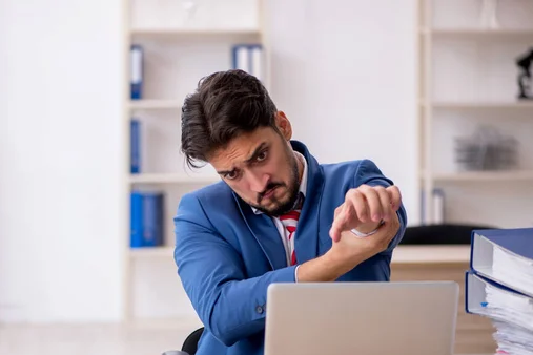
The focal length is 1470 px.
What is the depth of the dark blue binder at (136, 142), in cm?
865.7
